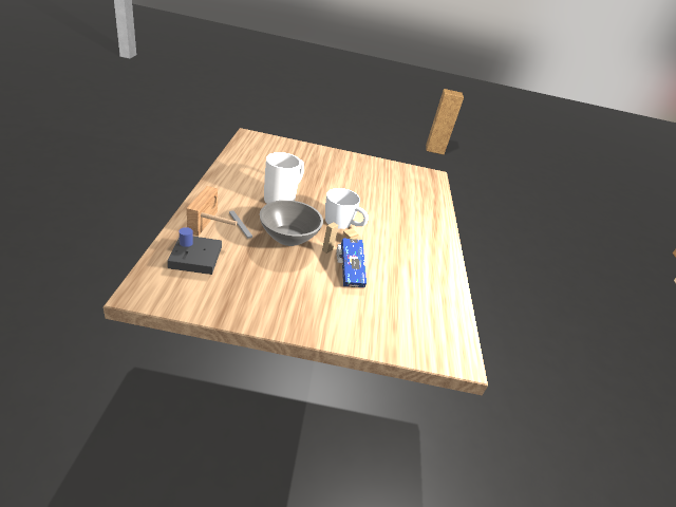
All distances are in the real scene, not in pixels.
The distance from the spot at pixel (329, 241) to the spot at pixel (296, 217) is 109mm.
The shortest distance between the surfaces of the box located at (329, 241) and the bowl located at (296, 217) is 13mm.
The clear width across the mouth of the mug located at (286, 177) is 69mm.
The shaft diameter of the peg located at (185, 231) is 24mm.
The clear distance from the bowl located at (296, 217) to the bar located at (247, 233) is 30mm.
